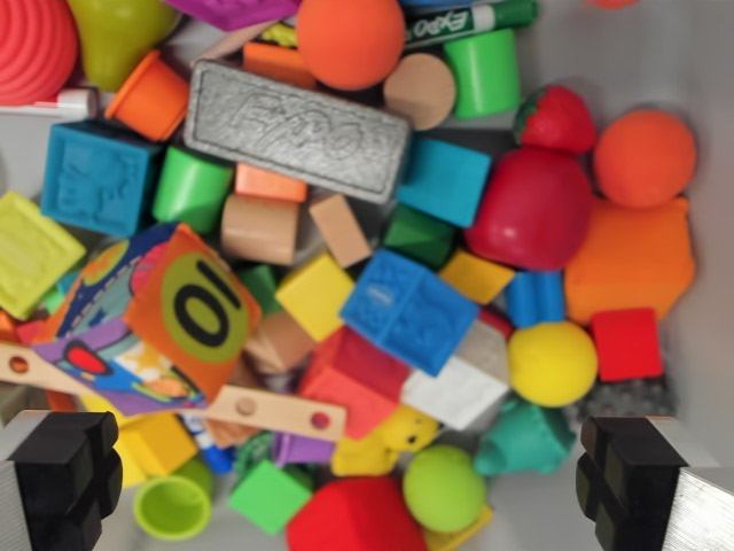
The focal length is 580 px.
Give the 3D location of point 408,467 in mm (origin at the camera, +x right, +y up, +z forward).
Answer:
(25, -147, 448)

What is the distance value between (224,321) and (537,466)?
0.814 ft

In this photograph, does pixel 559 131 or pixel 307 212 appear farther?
pixel 307 212

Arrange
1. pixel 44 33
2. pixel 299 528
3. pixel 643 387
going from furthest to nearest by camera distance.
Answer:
pixel 299 528 → pixel 643 387 → pixel 44 33

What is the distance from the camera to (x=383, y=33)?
0.310 metres

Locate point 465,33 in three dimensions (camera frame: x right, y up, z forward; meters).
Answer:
(0.054, 0.147, 0.353)

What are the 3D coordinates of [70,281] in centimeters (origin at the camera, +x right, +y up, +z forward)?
(-18.6, -0.3, 35.6)

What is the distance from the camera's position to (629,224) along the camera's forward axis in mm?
385

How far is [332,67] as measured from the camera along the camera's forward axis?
315 millimetres

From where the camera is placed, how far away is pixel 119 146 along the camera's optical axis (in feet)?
1.102

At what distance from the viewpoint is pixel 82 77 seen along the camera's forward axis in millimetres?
371

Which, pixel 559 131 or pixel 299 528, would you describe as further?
pixel 299 528

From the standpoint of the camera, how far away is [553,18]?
374 millimetres

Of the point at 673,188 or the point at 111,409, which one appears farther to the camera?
the point at 111,409

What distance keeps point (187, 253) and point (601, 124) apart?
0.282 m

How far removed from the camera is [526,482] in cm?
45.6

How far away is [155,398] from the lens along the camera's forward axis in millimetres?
324

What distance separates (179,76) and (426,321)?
22.1 cm

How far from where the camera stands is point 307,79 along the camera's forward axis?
1.159ft

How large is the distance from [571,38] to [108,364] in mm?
339

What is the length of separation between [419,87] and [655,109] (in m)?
0.172

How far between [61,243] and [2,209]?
0.036 metres

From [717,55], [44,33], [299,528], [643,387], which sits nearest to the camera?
[44,33]
